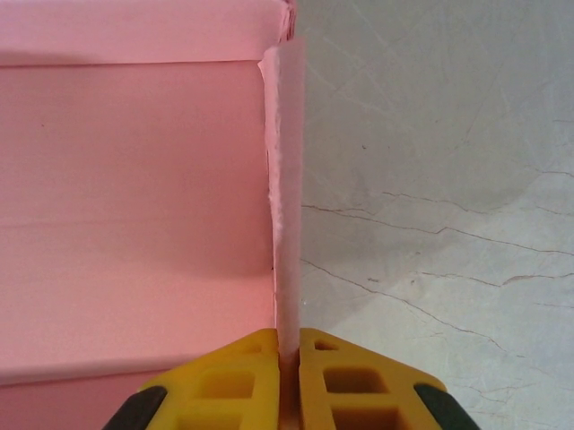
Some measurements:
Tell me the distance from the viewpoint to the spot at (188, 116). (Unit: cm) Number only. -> 9.6
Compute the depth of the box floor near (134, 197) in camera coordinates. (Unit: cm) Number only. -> 10.2
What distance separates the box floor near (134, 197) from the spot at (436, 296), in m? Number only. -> 0.105
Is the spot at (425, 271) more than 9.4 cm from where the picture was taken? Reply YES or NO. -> YES.
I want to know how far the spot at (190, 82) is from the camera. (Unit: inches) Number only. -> 3.7
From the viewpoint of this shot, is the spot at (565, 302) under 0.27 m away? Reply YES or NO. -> YES.
